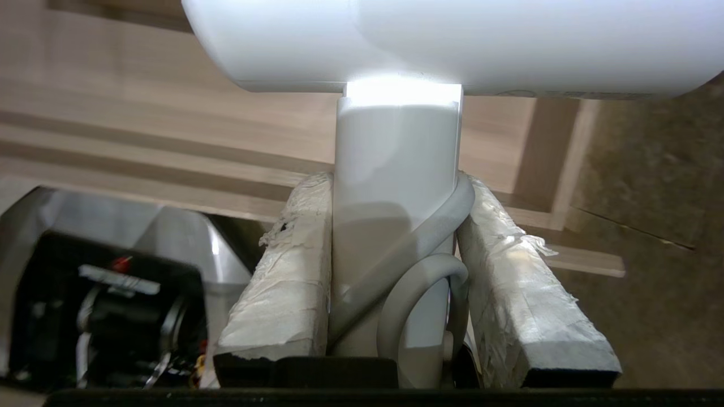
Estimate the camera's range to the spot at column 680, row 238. 38.9cm.
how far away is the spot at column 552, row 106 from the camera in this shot 46.2cm.
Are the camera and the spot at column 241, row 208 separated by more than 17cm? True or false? True.
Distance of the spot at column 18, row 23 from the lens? 49.9cm.
